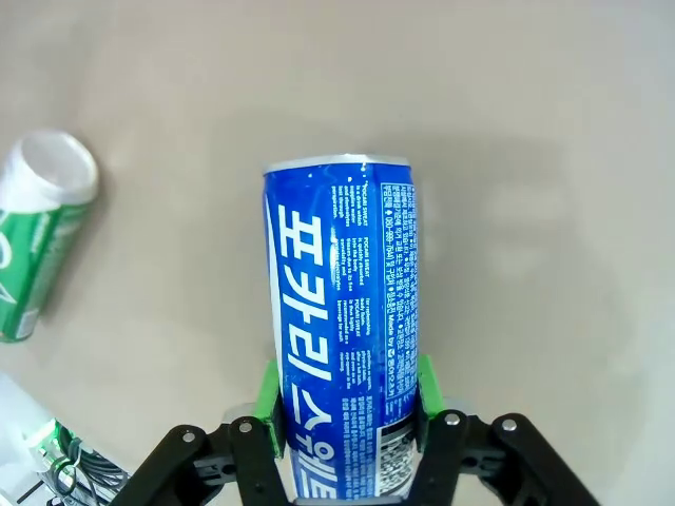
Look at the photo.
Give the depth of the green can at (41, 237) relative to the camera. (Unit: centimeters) 14.6 cm
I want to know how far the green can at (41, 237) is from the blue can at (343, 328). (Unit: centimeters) 15.4 cm
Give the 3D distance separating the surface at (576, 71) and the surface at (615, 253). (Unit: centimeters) 7.8 cm
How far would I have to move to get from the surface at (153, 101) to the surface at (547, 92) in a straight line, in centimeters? 17.5 cm
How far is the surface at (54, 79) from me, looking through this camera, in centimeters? 16.6 cm
